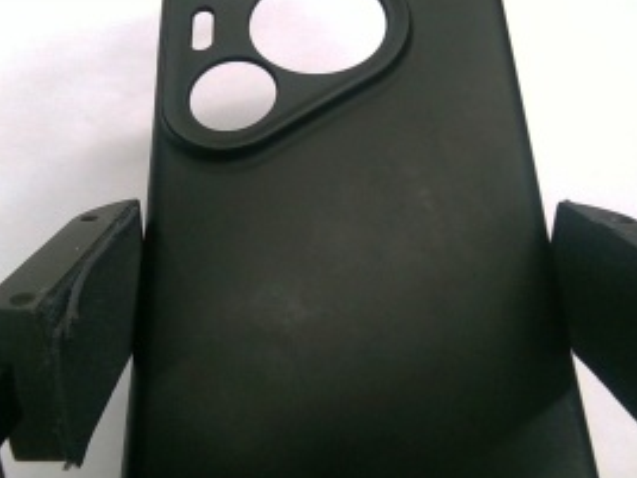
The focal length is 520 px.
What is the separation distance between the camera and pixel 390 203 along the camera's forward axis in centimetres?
8.5

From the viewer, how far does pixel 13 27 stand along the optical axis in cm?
16.6

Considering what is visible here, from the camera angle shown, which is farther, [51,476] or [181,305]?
[51,476]

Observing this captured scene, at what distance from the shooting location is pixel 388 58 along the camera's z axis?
0.094 m

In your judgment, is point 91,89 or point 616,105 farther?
point 616,105

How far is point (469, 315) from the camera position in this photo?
0.079 m

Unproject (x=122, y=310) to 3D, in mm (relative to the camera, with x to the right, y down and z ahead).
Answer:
(-30, 11, 78)

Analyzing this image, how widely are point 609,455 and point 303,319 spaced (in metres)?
0.139

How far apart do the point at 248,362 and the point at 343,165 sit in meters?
0.036

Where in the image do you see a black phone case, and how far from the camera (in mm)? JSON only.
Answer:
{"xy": [348, 260], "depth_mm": 82}

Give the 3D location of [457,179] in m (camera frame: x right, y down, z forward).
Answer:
(0.023, -0.010, 0.088)

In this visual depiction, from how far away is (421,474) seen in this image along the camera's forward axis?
0.072 m

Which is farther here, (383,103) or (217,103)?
(217,103)

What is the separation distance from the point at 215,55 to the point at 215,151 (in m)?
0.022

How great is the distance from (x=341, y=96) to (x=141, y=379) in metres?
0.057

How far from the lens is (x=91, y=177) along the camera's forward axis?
0.504 feet

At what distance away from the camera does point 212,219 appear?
0.273ft

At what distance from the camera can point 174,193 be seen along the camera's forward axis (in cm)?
8.5
